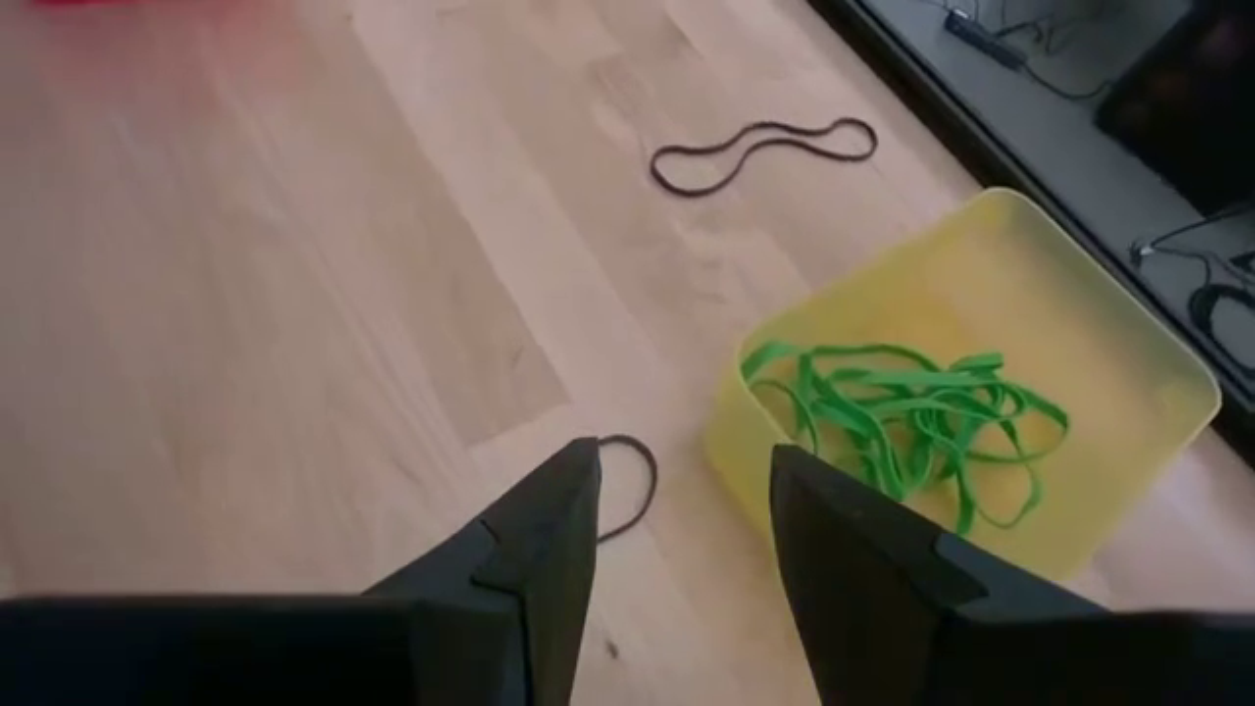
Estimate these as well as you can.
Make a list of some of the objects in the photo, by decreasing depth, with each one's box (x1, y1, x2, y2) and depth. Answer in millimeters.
- black cable: [1188, 284, 1255, 377], 1705 mm
- yellow plastic container: [706, 190, 1220, 580], 317 mm
- green rubber band: [739, 341, 1069, 535], 276 mm

